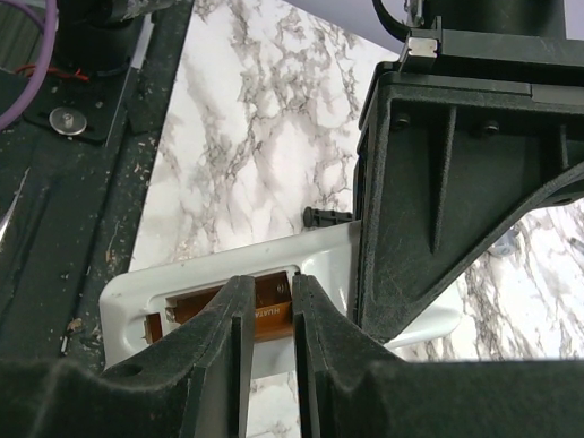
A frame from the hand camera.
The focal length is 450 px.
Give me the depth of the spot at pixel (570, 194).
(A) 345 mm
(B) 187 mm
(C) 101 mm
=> (B)
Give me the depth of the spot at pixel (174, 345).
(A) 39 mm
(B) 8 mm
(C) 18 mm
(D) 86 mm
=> (D)
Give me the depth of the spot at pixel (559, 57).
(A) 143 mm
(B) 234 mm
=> (A)
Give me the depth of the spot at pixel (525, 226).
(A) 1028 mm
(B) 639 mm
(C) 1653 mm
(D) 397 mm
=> (B)
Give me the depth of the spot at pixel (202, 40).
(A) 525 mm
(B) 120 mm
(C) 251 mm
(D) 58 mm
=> (A)
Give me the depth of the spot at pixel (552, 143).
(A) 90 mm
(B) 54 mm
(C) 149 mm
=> (C)
